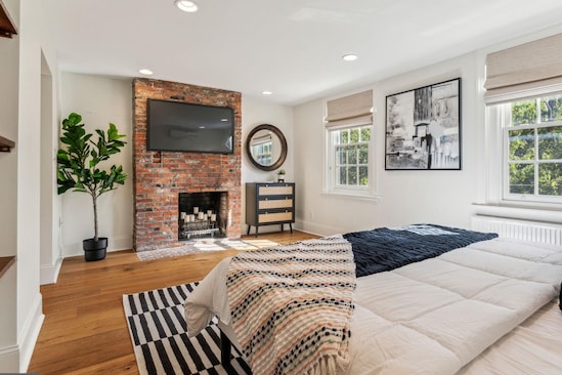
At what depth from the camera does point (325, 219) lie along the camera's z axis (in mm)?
5182

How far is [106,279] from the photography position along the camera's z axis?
3.26 metres

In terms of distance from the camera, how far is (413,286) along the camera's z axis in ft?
4.58

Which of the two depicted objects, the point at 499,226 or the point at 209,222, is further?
the point at 209,222

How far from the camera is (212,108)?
4.75 meters

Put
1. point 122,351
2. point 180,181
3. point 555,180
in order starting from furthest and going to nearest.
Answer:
point 180,181
point 555,180
point 122,351

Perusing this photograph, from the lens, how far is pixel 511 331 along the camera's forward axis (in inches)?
42.2

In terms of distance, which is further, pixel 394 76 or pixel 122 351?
pixel 394 76

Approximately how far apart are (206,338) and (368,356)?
4.99 feet

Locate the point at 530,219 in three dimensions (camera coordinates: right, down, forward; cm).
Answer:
(224, 29, 266)

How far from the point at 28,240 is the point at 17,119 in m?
0.76

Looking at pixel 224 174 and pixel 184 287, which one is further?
pixel 224 174

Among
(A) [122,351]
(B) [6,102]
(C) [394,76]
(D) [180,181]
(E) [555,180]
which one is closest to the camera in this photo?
(B) [6,102]

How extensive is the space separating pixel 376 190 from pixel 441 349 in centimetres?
344

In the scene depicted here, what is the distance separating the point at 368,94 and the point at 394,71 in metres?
0.62

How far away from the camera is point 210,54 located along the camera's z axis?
334cm

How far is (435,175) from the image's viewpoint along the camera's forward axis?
11.3ft

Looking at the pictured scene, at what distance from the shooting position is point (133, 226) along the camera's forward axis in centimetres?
447

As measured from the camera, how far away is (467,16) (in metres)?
2.38

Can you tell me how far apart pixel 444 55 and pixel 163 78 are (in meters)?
3.53

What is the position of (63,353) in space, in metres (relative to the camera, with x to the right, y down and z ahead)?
(-1.31, 1.01, 1.97)

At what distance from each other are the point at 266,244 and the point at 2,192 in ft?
11.0

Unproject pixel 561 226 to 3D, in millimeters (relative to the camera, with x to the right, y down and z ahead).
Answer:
(2333, 326, 2458)
